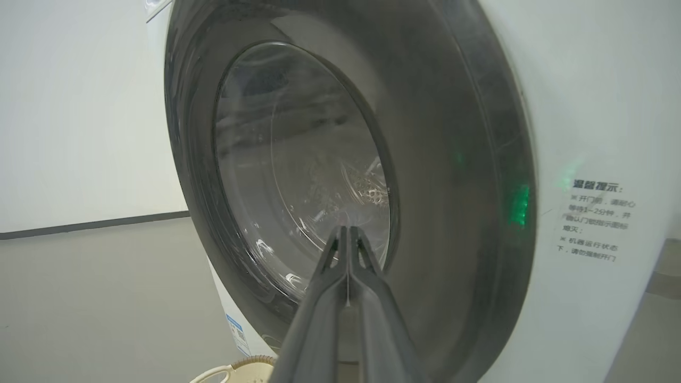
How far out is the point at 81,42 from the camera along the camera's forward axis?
3.332 ft

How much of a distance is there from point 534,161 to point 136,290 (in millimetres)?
1074

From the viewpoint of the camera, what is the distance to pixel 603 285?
132 mm

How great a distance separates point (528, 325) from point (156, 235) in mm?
1417

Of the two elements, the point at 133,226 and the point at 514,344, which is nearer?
the point at 514,344

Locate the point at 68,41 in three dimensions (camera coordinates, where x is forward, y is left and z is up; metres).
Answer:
(1.002, 1.112, 0.610)

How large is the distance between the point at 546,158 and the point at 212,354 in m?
0.73

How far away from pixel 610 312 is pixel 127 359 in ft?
2.81

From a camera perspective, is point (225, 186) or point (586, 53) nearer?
point (586, 53)

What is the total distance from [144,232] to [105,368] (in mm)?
810

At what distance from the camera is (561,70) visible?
12.3 cm

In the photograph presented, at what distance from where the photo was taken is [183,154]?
37.8 cm

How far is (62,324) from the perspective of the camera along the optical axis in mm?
676

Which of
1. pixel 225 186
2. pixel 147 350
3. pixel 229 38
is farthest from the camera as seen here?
pixel 147 350

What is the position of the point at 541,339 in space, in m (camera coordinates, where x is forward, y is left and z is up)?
(0.157, -0.125, -0.093)

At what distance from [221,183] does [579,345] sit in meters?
0.41

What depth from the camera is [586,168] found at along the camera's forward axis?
4.96 inches

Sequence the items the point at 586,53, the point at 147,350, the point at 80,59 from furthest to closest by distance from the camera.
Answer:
the point at 80,59 > the point at 147,350 > the point at 586,53

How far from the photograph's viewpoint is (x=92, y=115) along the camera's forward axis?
1.09m

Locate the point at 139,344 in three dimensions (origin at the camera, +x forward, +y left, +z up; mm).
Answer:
(629, 500, -386)

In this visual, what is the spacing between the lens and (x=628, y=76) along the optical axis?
4.26 inches

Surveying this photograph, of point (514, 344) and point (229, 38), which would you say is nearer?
point (514, 344)

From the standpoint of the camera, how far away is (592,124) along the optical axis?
0.12 meters
